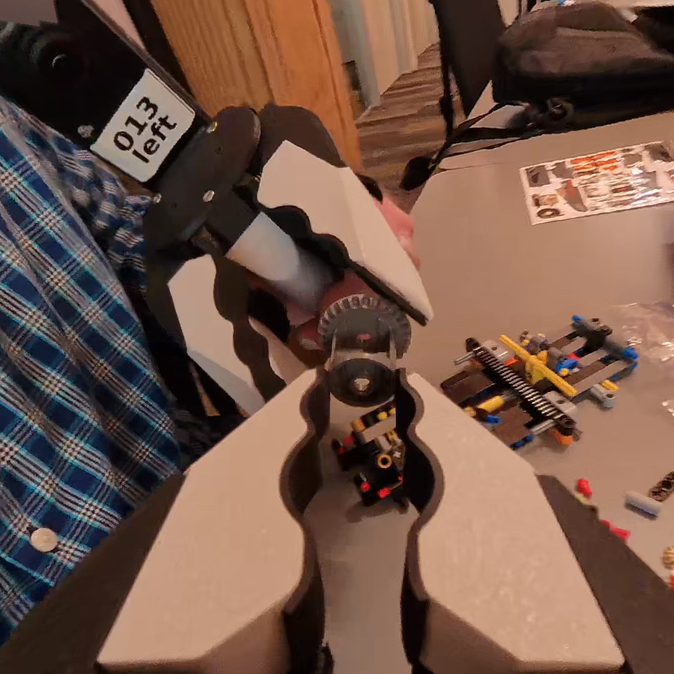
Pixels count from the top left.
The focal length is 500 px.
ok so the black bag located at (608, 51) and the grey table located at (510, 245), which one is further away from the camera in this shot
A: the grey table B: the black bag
B: the black bag
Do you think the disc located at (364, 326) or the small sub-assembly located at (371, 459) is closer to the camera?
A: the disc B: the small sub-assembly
A: the disc
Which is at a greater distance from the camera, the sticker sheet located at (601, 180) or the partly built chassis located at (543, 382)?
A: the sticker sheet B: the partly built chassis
A: the sticker sheet
